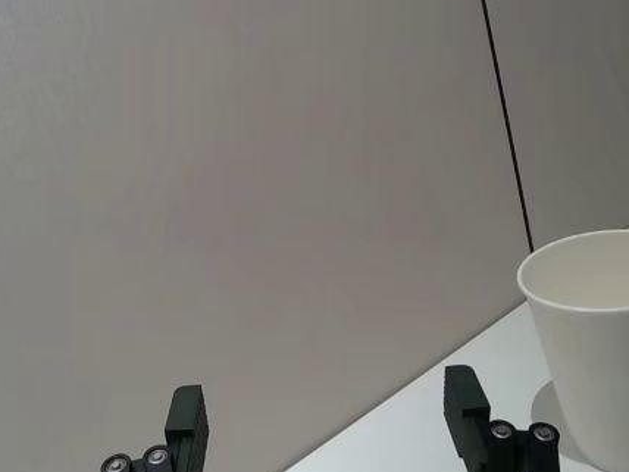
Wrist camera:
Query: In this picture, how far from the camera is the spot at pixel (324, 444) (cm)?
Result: 42 cm.
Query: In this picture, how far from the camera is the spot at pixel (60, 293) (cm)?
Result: 31 cm.
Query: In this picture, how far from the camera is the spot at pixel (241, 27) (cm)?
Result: 34 cm.
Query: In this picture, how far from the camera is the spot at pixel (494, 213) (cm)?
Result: 47 cm.
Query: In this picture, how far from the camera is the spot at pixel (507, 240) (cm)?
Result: 49 cm.
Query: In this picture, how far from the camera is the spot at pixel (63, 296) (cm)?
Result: 31 cm.
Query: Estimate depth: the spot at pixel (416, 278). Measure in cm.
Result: 44 cm.
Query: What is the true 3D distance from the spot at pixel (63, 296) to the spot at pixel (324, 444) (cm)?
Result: 21 cm.
